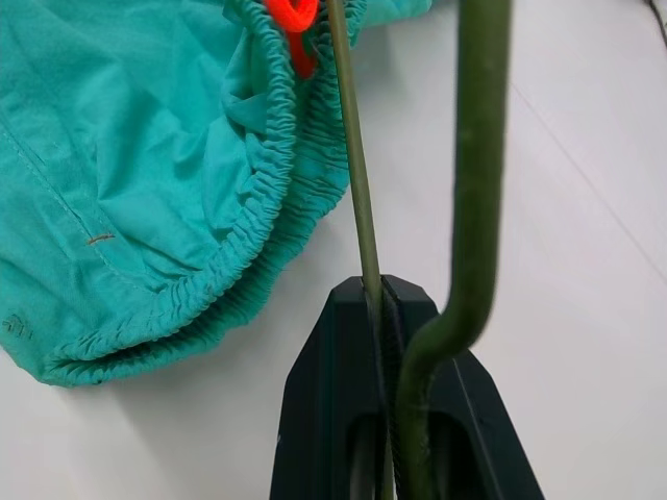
How far is the waistband at (261, 208) located from pixel (578, 253)?
approximately 0.223 meters

What is the Euclidean distance between pixel (177, 480) and pixel (63, 485)?
approximately 0.032 meters

Does the waistband at (261, 208) lie farther from the camera than pixel (465, 51)? Reply YES or NO.
YES

If you measured from the camera, would pixel (206, 31) or pixel (63, 485) be closer?
pixel (63, 485)

How far away from the viewer does pixel (67, 277) sit?
approximately 0.114 meters

How far does the camera sit from pixel (578, 253)?
approximately 0.248 meters

If you measured straight from pixel (431, 425) to pixel (465, 51) with a ruler, what would you get?
approximately 0.051 meters

